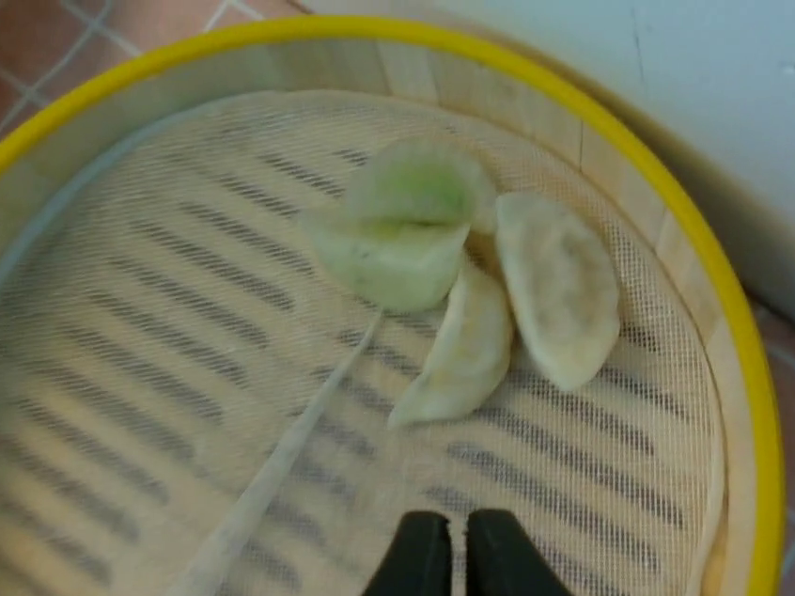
how long is the dumplings actually, not in the image
I need it in centimeters. 5 cm.
How far into the scene is the dumplings, counting from the camera, in centimeters? 25 cm.
I need the width of the dumplings. I need it in centimeters. 2 cm.
